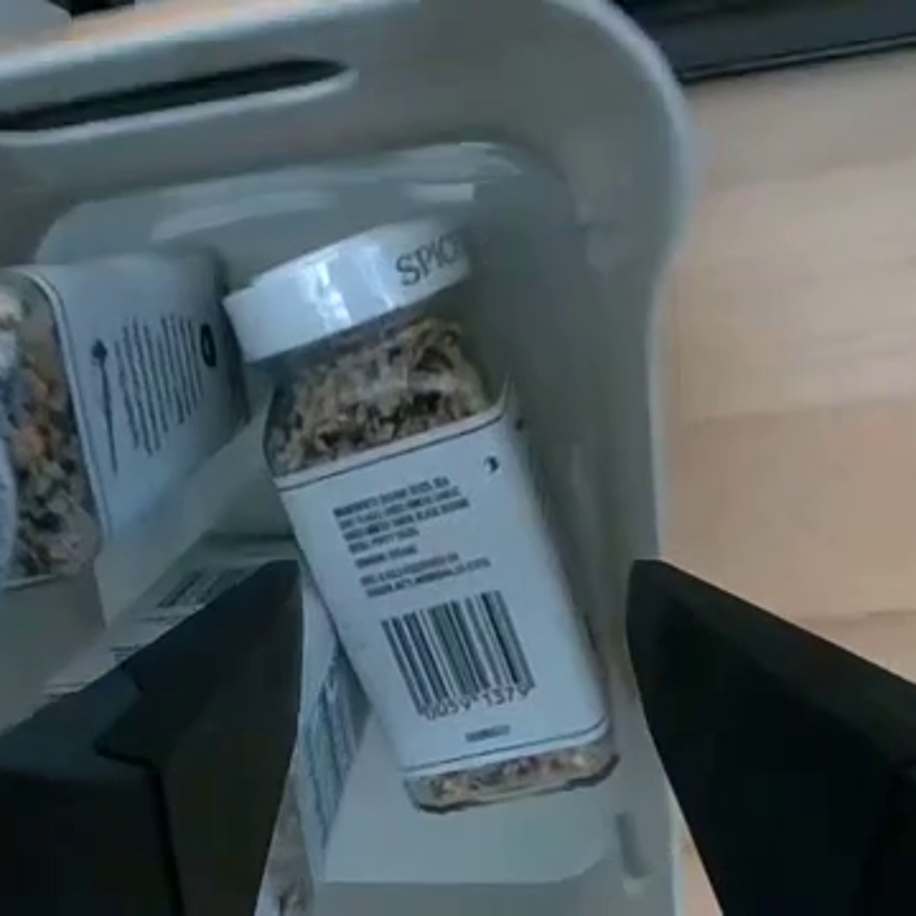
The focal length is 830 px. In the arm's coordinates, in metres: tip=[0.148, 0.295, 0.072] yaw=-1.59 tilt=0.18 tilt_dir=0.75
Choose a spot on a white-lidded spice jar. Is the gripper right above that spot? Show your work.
White-lidded spice jar: pixel (398, 461)
Where the gripper would land: (468, 544)
Gap right in the image: about -0.011 m
Gap up in the image: about 0.014 m
Image right, in the arm's axes = (cos(yaw), sin(yaw)) = (cos(-1.59), sin(-1.59)) = (-0.019, -1.000)
Image up, in the arm's axes = (-sin(yaw), cos(yaw)) = (1.000, -0.019)
Move = gap right * image right + gap up * image up = -0.011 * (-0.019, -1.000) + 0.014 * (1.000, -0.019) = (0.014, 0.011) m
New position = tip + move = (0.148, 0.295) + (0.014, 0.011) = (0.162, 0.306) m
Length of the move = sqrt(0.014^2 + 0.011^2) = 0.018 m
Lined up (within 0.02 m)? 0.018 < 0.02, so yes
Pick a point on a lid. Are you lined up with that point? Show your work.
Lid: pixel (365, 278)
Where the gripper would land: (468, 544)
Gap right in the image: about -0.017 m
Gap up in the image: about 0.043 m
Image right, in the arm's axes = (cos(yaw), sin(yaw)) = (cos(-1.59), sin(-1.59)) = (-0.019, -1.000)
Image up, in the arm's axes = (-sin(yaw), cos(yaw)) = (1.000, -0.019)
Move = gap right * image right + gap up * image up = -0.017 * (-0.019, -1.000) + 0.043 * (1.000, -0.019) = (0.043, 0.016) m
New position = tip + move = (0.148, 0.295) + (0.043, 0.016) = (0.191, 0.311) m
Length of the move = sqrt(0.043^2 + 0.016^2) = 0.046 m
Lined up (within 0.02 m)? 0.046 >= 0.02, so no
